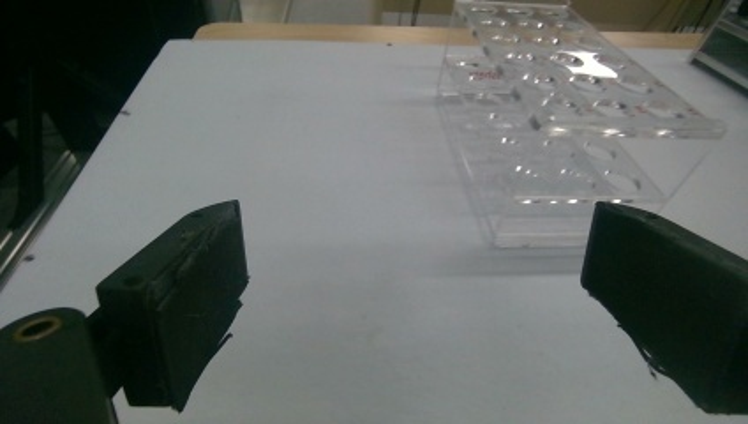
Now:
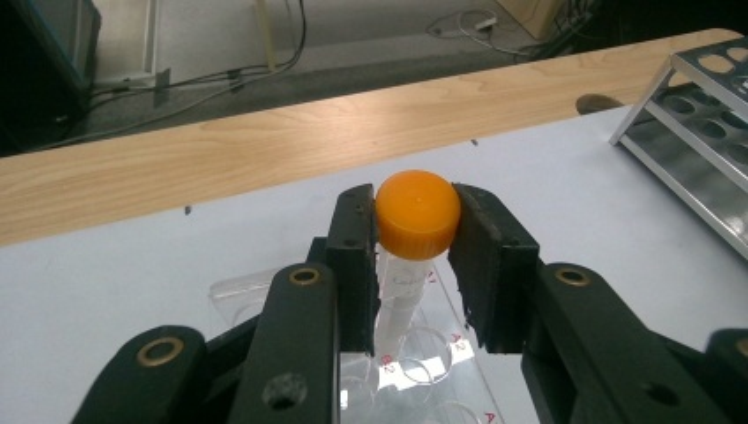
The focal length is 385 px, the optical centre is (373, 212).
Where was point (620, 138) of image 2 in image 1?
[695, 55]
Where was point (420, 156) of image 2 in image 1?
hidden
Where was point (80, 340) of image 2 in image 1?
[336, 76]
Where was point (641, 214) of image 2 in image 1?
[707, 93]
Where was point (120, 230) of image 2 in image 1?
[351, 45]
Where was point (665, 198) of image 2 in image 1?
[730, 90]
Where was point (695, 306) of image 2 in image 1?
[745, 133]
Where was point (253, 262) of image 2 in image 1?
[433, 68]
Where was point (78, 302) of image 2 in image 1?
[332, 65]
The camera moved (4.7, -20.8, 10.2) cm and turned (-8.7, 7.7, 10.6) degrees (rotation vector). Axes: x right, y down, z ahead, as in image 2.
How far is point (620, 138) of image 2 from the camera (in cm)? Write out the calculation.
In image 1: (695, 55)
Lens distortion: small
With the camera's turn undone = (695, 55) rotated by (8.7, -7.7, -10.6) degrees = (600, -52)
Parallax in y = -52 − 138 = -190 px
Pixels from centre = -52 − 212 = -264 px
Depth = (focal length × move down − pixels from centre × move ahead) / parallax = (385 × (-20.8) − (-264) × 10.2) / (-190) = (-8008 − (-2692.8)) / (-190) = -5315.2 / (-190) = 28.0 cm
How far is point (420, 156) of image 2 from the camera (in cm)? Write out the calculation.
In image 1: hidden, so can't triangulate
Estimated depth ≈ 26.8 cm
